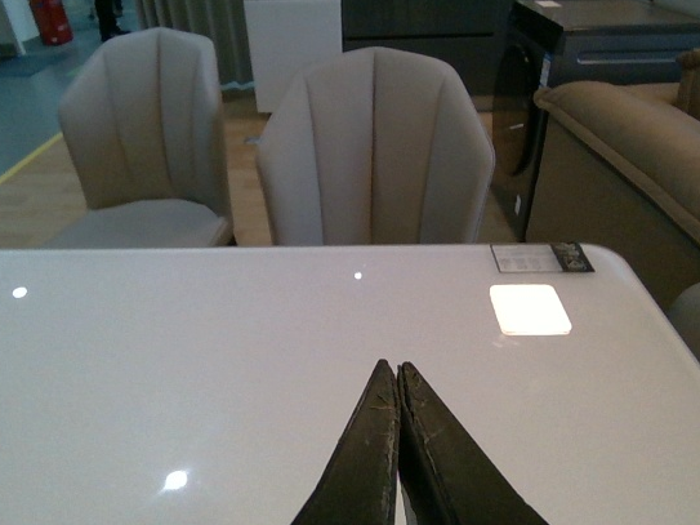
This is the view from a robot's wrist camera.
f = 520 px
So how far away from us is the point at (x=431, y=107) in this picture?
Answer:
97.7 centimetres
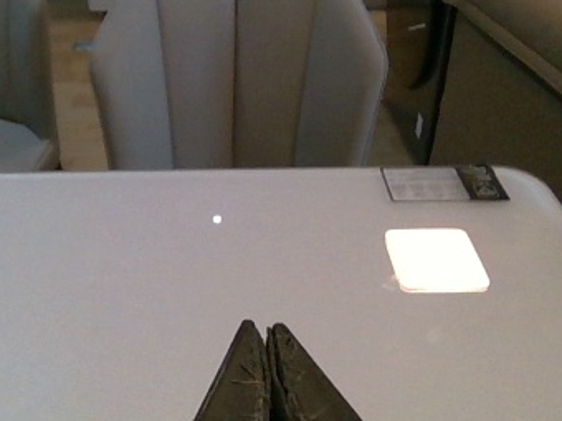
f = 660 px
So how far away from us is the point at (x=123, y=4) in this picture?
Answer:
96.4 centimetres
